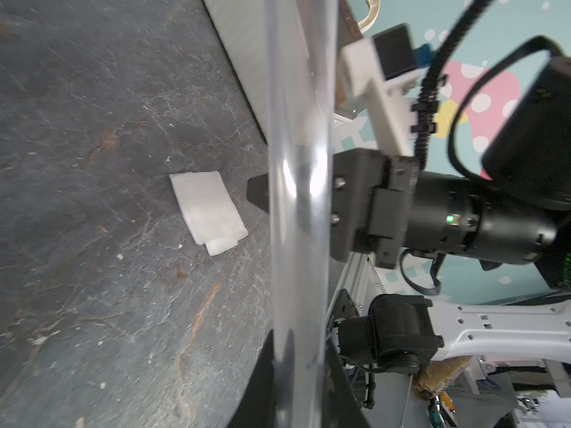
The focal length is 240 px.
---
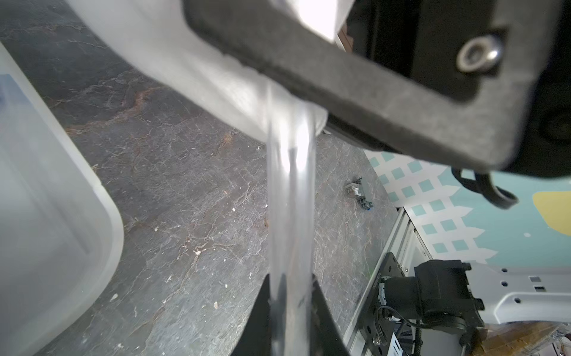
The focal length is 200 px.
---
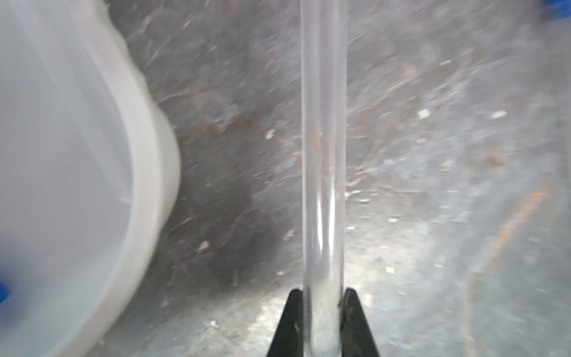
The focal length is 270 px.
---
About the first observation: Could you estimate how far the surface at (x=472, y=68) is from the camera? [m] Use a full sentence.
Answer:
Relative to the camera, the surface at (x=472, y=68) sits at a depth of 0.434 meters.
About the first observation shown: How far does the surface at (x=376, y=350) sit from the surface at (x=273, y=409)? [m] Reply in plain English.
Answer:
Straight-line distance, the surface at (x=273, y=409) to the surface at (x=376, y=350): 0.317 meters.
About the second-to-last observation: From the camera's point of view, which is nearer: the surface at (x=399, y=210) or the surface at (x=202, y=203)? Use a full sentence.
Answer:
Measured from the camera, the closer of the surface at (x=399, y=210) and the surface at (x=202, y=203) is the surface at (x=202, y=203).
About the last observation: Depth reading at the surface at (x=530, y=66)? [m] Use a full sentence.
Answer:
From the lens, the surface at (x=530, y=66) is about 0.146 meters away.
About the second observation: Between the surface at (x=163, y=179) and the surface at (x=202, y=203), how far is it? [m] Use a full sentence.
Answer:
The vector from the surface at (x=202, y=203) to the surface at (x=163, y=179) has a length of 0.048 meters.
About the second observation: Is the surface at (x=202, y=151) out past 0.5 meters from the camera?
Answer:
No
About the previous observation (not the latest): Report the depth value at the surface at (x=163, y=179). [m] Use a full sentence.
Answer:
The distance between the lens and the surface at (x=163, y=179) is 0.224 meters.
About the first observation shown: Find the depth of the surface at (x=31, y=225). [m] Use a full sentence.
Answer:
The distance from the camera to the surface at (x=31, y=225) is 0.168 meters.
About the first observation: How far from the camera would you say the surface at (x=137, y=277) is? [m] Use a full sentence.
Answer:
The range from the camera to the surface at (x=137, y=277) is 0.207 meters.
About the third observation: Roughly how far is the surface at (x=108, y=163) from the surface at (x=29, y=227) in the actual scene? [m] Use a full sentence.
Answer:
distance from the surface at (x=108, y=163) to the surface at (x=29, y=227) is roughly 0.037 meters
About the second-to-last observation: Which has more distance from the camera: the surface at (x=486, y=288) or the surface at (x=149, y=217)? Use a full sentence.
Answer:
Out of the surface at (x=149, y=217) and the surface at (x=486, y=288), the one further from the camera is the surface at (x=486, y=288).
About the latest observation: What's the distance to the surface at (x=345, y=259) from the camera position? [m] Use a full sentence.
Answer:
The distance between the lens and the surface at (x=345, y=259) is 0.141 meters.
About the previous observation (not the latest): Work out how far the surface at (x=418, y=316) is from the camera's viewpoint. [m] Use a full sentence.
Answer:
The distance between the camera and the surface at (x=418, y=316) comes out to 0.323 meters.
